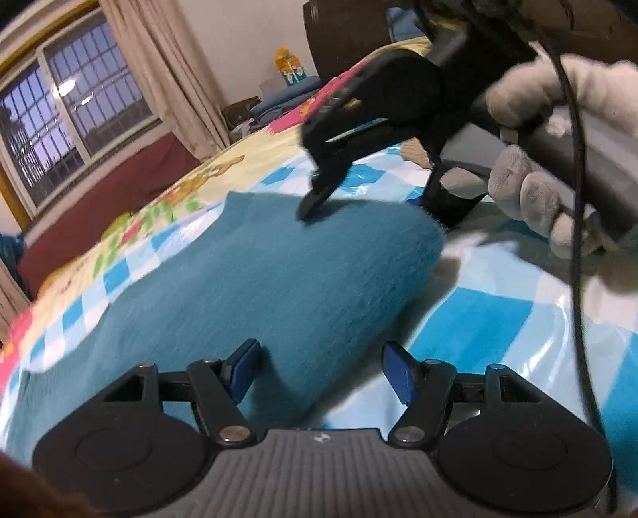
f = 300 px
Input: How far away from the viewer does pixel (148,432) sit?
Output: 5.5 cm
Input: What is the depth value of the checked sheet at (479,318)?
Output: 13.0 cm
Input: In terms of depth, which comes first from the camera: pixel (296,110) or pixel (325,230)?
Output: Pixel (325,230)
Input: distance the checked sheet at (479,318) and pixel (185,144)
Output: 205.7 cm
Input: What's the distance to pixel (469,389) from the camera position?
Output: 8.3 cm
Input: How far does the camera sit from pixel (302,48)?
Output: 133.5 cm
